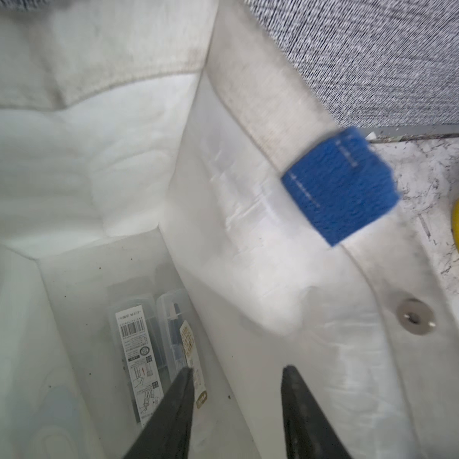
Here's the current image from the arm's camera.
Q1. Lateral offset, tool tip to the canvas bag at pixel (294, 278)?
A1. The lateral move that lines the hand up with the canvas bag at pixel (294, 278) is 3.8 centimetres to the right.

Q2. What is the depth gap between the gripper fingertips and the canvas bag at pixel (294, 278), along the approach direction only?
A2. The fingertips would draw level with the canvas bag at pixel (294, 278) after a forward move of 6.6 centimetres.

